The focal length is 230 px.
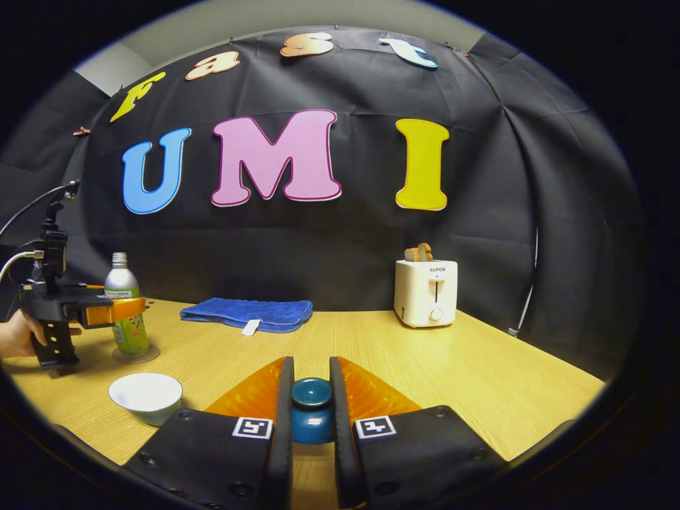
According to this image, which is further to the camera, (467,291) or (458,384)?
(467,291)

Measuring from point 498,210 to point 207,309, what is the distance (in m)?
0.931

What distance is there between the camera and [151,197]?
21.72 inches

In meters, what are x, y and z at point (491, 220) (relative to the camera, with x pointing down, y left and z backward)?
(-0.117, -0.458, -0.566)

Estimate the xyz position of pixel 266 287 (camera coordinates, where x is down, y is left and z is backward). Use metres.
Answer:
(0.114, 0.221, -0.658)

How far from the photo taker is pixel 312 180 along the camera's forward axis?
23.07 inches

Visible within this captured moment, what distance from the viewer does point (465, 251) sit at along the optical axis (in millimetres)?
596

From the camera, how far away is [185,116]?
505 mm

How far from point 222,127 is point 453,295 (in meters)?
0.817

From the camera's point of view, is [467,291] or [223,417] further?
[467,291]

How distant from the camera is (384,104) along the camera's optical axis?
53.2 centimetres

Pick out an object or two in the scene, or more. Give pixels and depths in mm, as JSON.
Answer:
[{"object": "wooden table", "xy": [458, 368], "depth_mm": 271}, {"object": "blue teacup lid", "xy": [312, 407], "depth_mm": 85}]

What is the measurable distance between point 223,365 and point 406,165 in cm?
68.1

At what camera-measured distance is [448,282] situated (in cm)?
44.9

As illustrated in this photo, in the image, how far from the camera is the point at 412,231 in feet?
2.073

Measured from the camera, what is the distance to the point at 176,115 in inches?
19.62

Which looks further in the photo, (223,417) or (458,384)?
(458,384)
